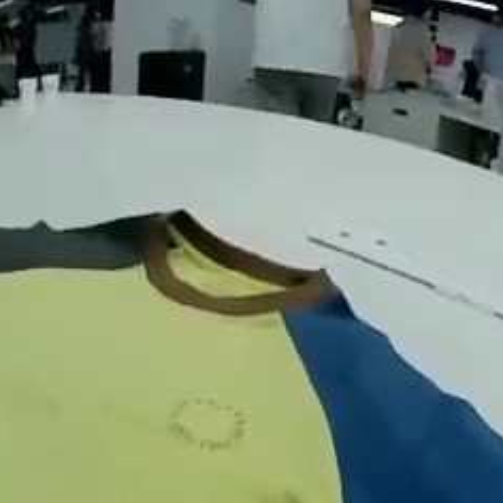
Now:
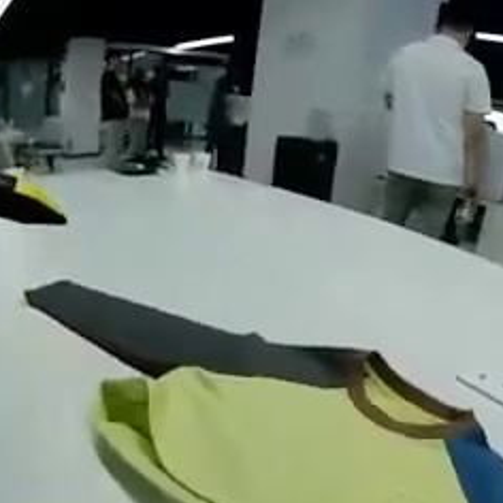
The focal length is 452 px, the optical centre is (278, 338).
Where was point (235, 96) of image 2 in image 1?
[100, 24]
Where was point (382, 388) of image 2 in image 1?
[194, 258]
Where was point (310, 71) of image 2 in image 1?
out of view
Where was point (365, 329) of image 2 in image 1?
[189, 199]
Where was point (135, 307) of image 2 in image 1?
out of view
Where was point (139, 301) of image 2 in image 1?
out of view
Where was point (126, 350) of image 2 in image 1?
out of view
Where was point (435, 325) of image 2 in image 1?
[286, 188]
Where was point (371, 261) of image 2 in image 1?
[216, 139]
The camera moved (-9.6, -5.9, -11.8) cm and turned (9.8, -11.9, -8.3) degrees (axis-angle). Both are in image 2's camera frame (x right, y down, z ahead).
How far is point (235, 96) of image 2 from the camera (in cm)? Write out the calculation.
Match in image 1: (100, 24)
Lens distortion: too large to triangulate
Depth ≈ 353.2 cm
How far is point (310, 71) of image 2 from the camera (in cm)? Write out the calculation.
Match in image 1: out of view, so can't triangulate
Depth ≈ 272.0 cm
